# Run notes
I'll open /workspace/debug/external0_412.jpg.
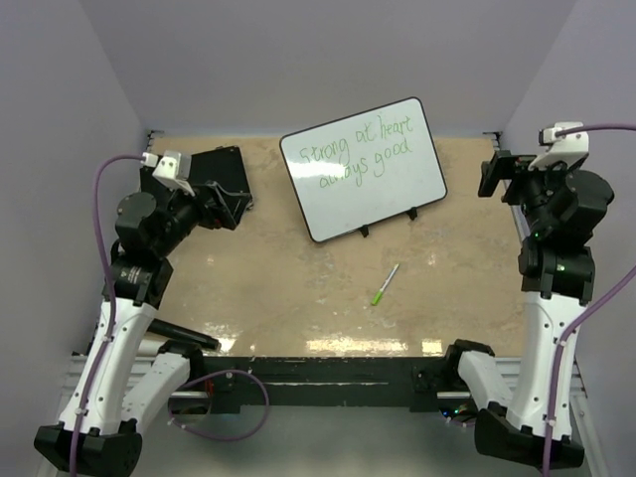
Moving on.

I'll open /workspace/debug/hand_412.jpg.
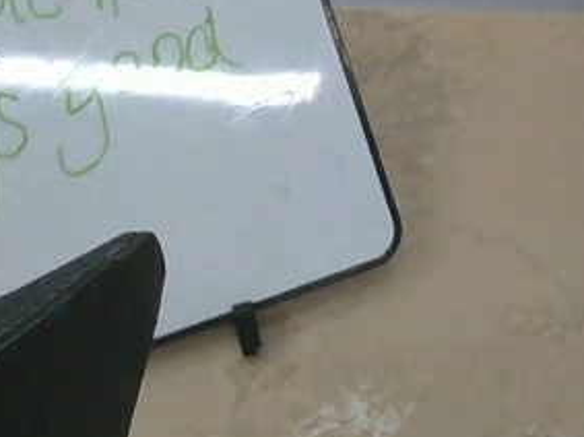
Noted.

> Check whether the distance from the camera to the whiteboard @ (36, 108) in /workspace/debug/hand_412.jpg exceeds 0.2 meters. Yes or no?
Yes
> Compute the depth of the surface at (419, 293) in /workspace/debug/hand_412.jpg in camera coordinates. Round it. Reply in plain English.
Roughly 0.57 meters from the viewpoint.
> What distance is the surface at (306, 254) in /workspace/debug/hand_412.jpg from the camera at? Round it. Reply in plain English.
The depth is 0.55 meters.
